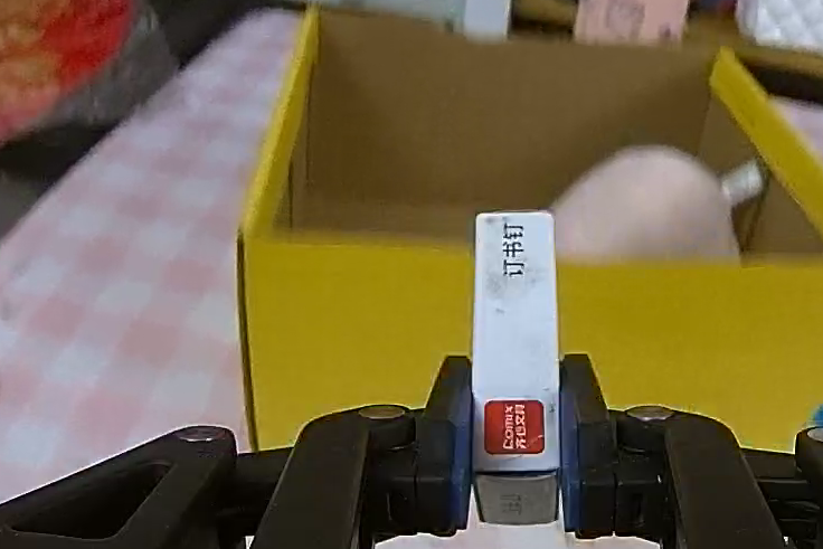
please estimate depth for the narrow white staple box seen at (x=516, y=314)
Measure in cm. 13.8 cm
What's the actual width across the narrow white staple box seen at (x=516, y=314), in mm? 14 mm
